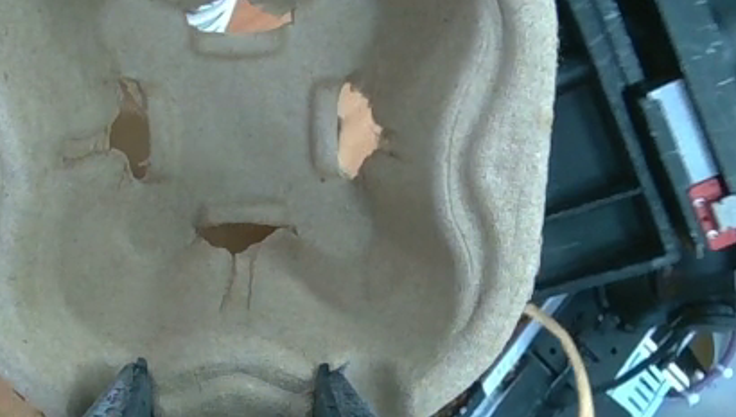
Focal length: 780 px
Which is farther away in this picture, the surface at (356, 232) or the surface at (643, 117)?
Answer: the surface at (643, 117)
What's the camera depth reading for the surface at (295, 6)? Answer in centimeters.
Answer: 14.1 centimetres
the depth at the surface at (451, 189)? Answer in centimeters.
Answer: 13.0 centimetres
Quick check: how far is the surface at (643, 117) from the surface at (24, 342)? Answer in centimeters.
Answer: 17.4 centimetres
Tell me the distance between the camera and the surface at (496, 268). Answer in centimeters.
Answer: 13.2 centimetres
